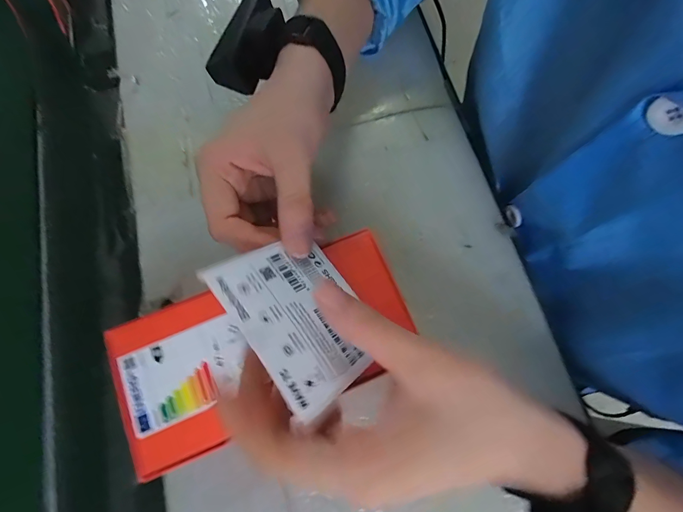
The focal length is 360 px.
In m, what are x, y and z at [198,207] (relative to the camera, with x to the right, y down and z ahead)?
(-0.126, -0.043, 0.313)

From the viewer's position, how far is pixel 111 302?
11.44 inches

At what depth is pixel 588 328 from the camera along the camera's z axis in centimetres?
26.0

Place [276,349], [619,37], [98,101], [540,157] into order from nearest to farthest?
[276,349], [619,37], [540,157], [98,101]

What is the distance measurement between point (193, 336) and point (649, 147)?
0.273m

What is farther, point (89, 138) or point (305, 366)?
point (89, 138)

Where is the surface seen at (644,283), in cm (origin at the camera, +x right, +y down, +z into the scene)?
(19.3, 1.8, 22.7)

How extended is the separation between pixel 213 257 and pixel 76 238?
121mm

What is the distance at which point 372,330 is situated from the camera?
0.523ft

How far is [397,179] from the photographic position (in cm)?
31.0

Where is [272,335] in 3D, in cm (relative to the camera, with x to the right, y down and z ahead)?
(-3.2, 3.7, 16.5)

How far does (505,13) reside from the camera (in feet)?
0.767

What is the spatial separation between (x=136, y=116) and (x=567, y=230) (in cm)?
37.7

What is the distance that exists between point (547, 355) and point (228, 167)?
0.846ft

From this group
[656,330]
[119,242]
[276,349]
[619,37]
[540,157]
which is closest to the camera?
[276,349]

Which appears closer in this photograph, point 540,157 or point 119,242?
point 540,157

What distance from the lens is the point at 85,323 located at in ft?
0.939

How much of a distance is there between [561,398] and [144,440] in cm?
26.9

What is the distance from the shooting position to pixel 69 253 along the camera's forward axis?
305mm

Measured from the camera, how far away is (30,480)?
671 millimetres

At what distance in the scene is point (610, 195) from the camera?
0.677ft

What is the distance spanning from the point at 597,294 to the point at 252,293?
9.52 inches

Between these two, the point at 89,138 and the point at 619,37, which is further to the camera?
the point at 89,138
